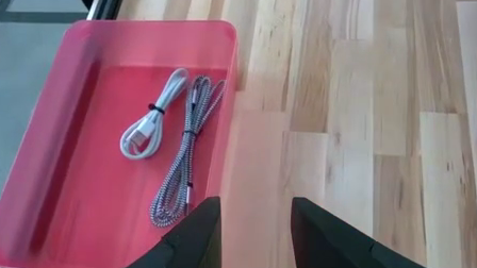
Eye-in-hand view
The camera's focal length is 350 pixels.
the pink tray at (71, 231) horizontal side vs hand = left
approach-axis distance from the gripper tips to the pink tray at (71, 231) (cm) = 19.8
